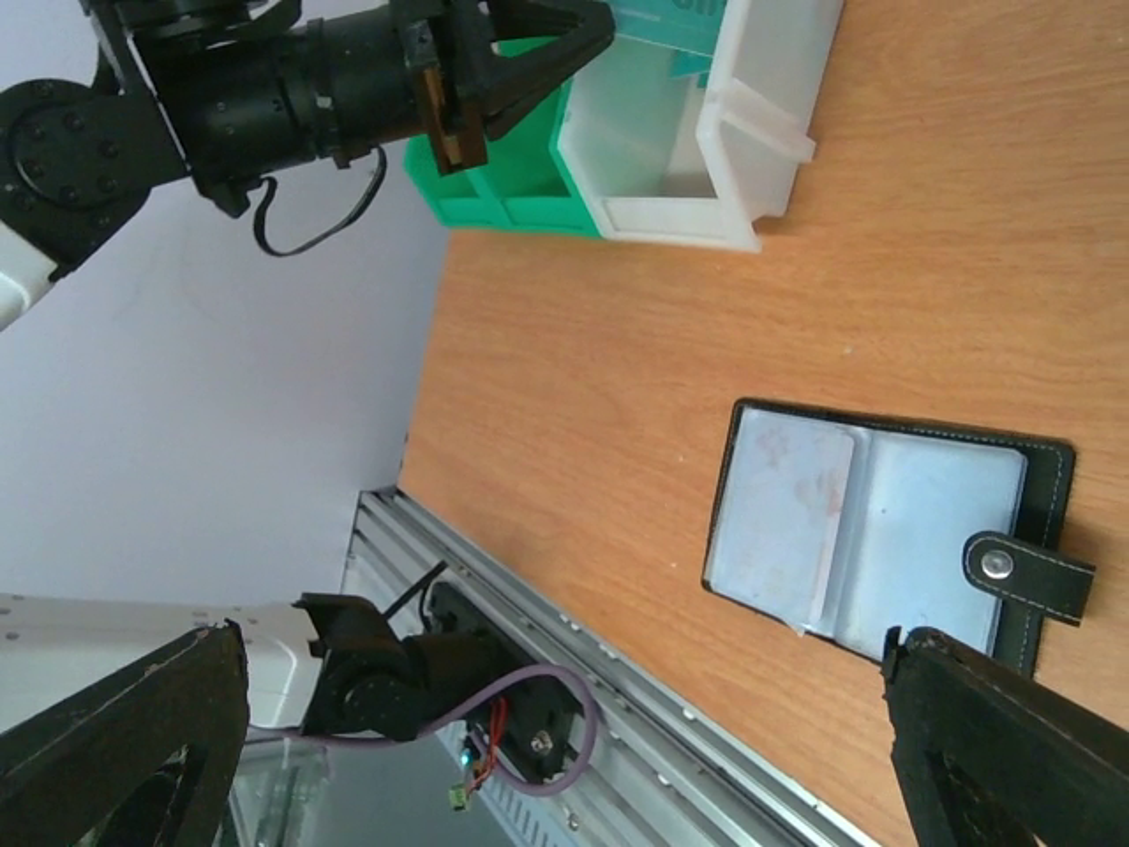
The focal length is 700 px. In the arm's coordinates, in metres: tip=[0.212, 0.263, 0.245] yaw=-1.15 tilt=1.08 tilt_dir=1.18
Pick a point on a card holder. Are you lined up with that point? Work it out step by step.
Card holder: at (1009, 563)
Where the gripper would land if lowered straight down: (1116, 622)
Offset right in the image ~ -0.020 m
Offset up in the image ~ 0.019 m
Image right, in the arm's axes = (cos(yaw), sin(yaw)) = (cos(-1.15), sin(-1.15)) = (0.408, -0.913)
Image up, in the arm's axes = (-sin(yaw), cos(yaw)) = (0.913, 0.408)
Move = offset right * image right + offset up * image up = -0.020 * (0.408, -0.913) + 0.019 * (0.913, 0.408) = (0.009, 0.026) m
Target = tip + move = (0.212, 0.263) + (0.009, 0.026) = (0.221, 0.289) m
Length of the move = sqrt(0.009**2 + 0.026**2) = 0.028 m
Lined up (within 0.02 m)? 0.028 >= 0.02, so no
